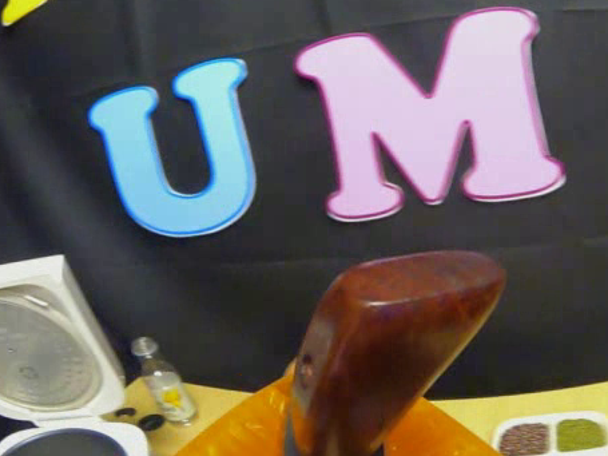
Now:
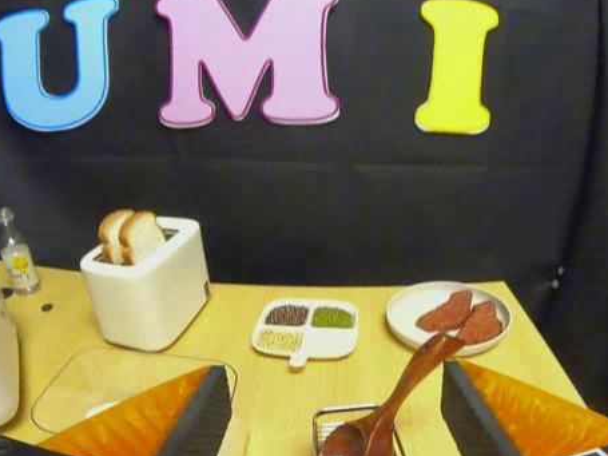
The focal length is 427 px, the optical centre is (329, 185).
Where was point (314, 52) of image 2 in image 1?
[522, 104]
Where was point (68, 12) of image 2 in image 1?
[181, 86]
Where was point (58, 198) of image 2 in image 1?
[205, 316]
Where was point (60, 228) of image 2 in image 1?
[210, 345]
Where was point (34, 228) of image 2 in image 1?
[181, 352]
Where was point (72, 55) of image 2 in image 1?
[199, 140]
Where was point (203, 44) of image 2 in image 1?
[373, 110]
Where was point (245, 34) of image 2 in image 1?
[426, 89]
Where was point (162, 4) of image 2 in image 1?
[305, 62]
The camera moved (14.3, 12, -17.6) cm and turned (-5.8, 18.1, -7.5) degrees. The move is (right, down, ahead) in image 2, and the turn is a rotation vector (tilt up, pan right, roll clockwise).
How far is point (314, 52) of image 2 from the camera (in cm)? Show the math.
Match in image 1: (522, 104)
Lens distortion: too large to triangulate
Estimated depth ≈ 78.1 cm
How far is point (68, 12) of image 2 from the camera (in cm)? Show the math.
Match in image 1: (181, 86)
Lens distortion: too large to triangulate
Estimated depth ≈ 69.3 cm
